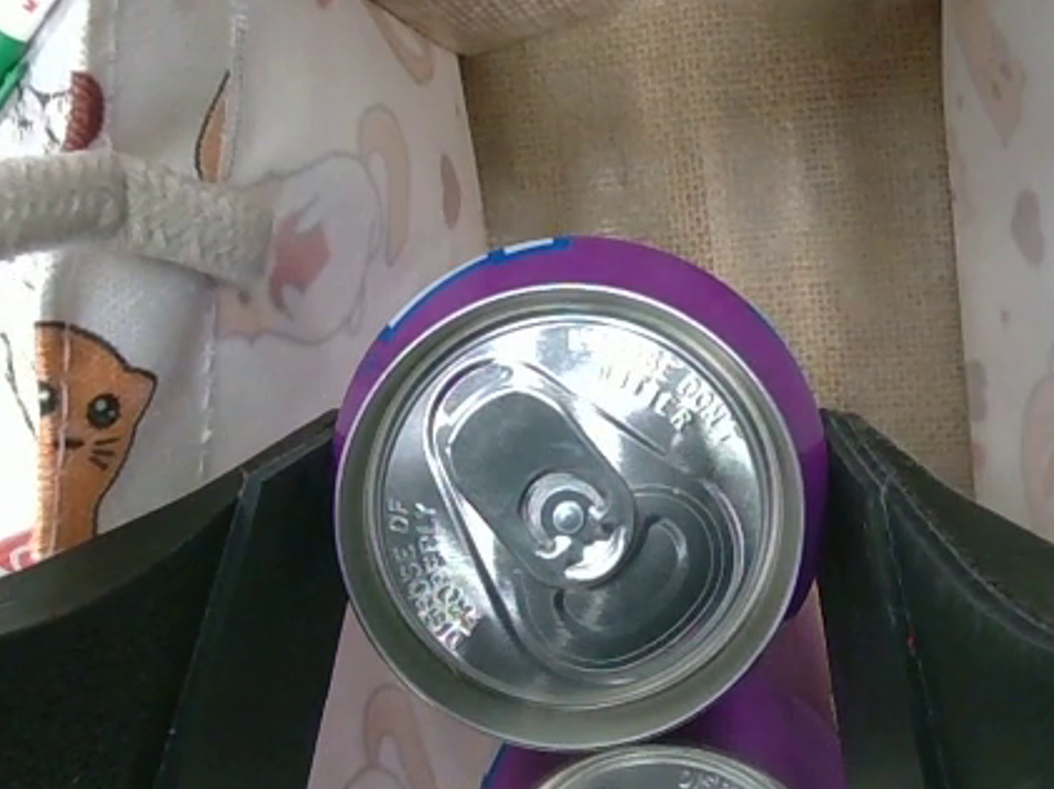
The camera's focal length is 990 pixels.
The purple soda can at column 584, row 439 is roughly 5.6 cm across.
